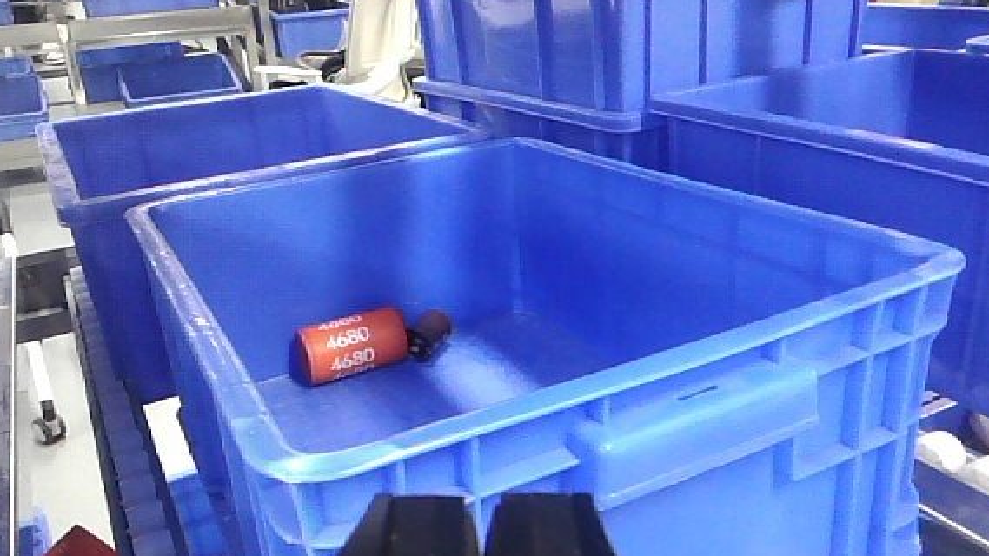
The blue bin at (x=748, y=424) is fixed in place; which horizontal direction should the capacitor at (x=350, y=346) be shifted to reach it?
Right

Would you say the capacitor at (x=350, y=346) is narrower than 11 cm? Reply YES or NO.
YES

Measured from the camera, is the capacitor at (x=350, y=346) closer or farther than the blue bin at (x=748, y=424)?
Farther

